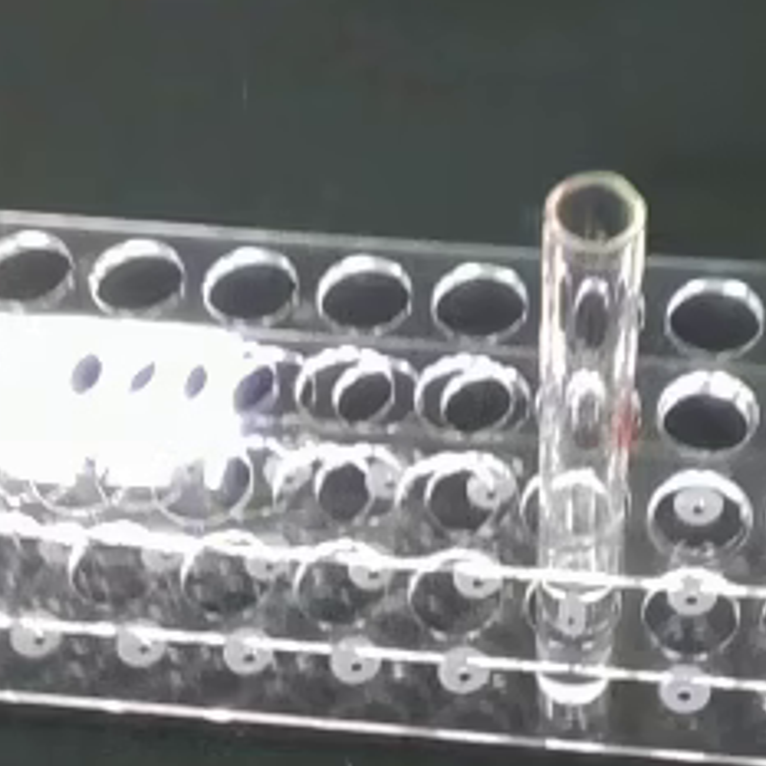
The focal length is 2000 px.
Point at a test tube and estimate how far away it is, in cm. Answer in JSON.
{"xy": [586, 429], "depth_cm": 36.2}
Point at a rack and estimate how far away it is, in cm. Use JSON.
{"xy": [399, 498], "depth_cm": 39.7}
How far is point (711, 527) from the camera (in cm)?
38.0
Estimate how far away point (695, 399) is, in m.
0.40
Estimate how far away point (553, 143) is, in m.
0.53
